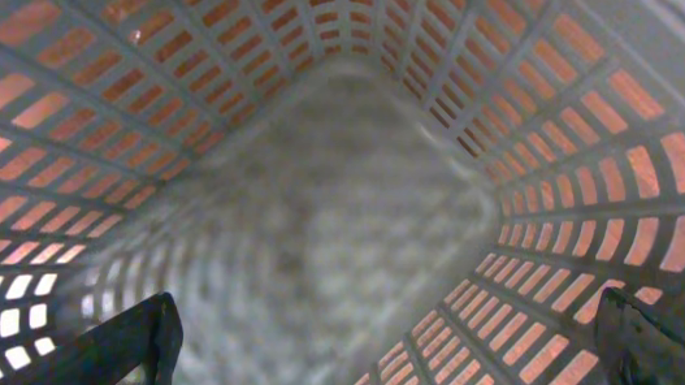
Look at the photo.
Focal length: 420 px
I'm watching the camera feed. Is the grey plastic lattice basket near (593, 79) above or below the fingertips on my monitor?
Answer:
The grey plastic lattice basket near (593, 79) appears above the fingertips in the image.
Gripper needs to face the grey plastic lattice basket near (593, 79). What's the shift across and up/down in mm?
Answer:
93 mm right and 22 mm up to line up with the grey plastic lattice basket.
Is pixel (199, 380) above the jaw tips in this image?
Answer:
No.
